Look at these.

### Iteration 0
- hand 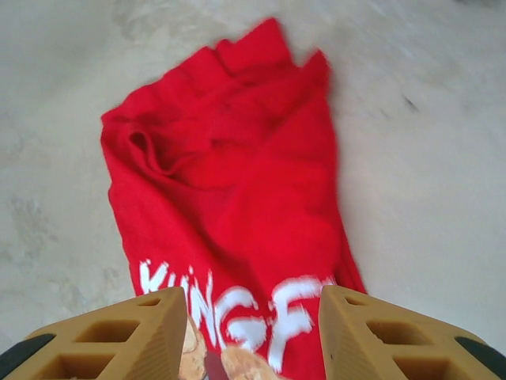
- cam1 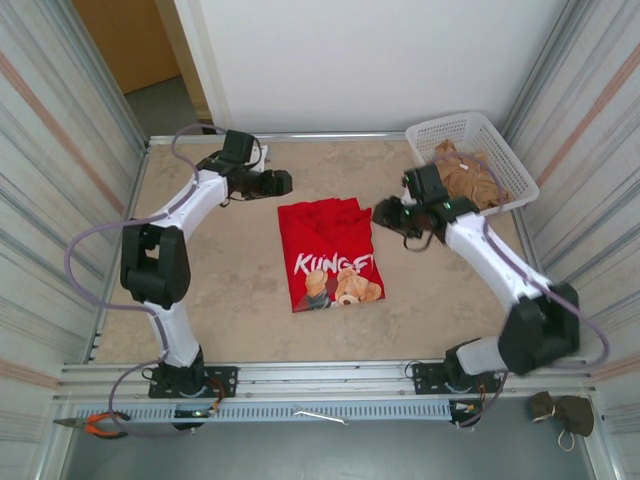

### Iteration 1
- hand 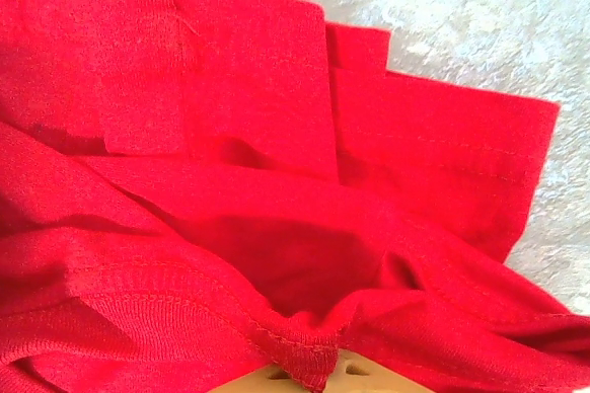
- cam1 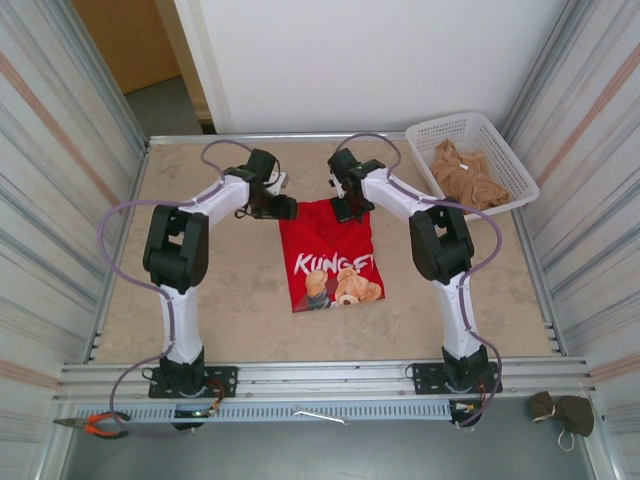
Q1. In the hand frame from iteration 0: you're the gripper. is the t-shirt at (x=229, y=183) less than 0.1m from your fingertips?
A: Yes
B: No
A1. B

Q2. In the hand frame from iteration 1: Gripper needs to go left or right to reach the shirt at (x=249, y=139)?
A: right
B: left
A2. B

